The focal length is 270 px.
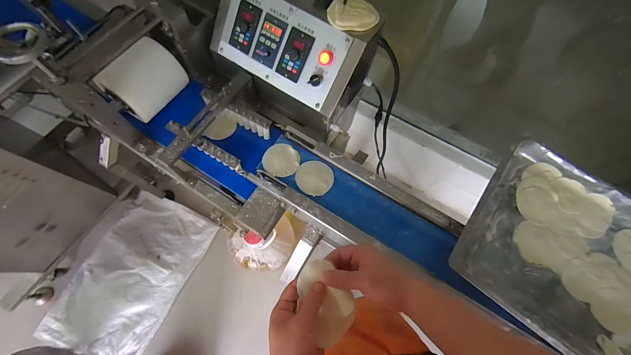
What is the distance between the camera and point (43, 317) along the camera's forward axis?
3.949 feet

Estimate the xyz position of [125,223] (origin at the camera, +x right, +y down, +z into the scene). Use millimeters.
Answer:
(-938, 226, 1343)

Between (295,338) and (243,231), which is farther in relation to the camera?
(243,231)

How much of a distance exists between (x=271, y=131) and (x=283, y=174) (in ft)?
0.44

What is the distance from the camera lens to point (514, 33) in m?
1.41

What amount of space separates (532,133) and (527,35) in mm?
510

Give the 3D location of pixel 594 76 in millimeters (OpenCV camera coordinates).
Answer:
(1180, -429, 1153)

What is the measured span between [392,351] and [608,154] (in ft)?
4.62

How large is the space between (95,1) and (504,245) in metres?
2.19

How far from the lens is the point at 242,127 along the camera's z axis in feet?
2.31

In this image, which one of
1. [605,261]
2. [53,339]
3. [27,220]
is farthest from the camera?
[53,339]

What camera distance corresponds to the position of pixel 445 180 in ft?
4.13

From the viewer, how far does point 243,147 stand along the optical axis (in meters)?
0.70

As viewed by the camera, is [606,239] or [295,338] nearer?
[295,338]

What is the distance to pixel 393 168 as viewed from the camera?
142.0 centimetres

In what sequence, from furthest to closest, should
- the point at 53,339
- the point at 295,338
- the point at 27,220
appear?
the point at 53,339 → the point at 27,220 → the point at 295,338

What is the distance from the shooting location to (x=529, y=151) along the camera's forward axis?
0.66 metres

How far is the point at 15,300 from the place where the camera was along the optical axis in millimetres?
1095

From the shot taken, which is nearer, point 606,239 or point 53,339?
point 606,239

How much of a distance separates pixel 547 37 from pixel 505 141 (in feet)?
1.65

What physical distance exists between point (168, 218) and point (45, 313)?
0.62 m

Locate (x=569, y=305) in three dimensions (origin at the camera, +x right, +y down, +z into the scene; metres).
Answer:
(0.520, 0.262, 0.558)

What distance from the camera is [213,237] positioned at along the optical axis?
4.389ft
